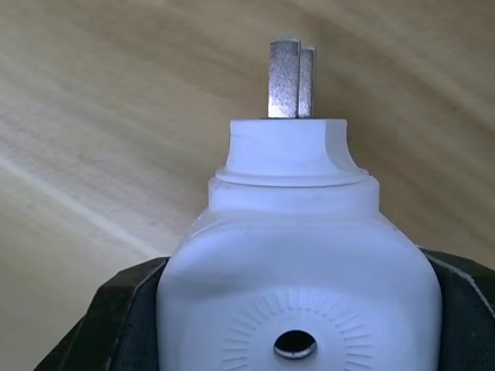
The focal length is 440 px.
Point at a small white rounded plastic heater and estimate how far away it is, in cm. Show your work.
Position in the image: (300, 314)
Endpoints: (171, 258), (425, 258)
Apparent span = 425 - 171 = 254 px
Real span ≈ 4.8 cm
Depth = focal length × real span / apparent span = 440 × 4.8 / 254 = 8.3 cm
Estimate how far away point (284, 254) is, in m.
0.078
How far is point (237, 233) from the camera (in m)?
0.079
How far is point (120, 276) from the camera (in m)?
0.085
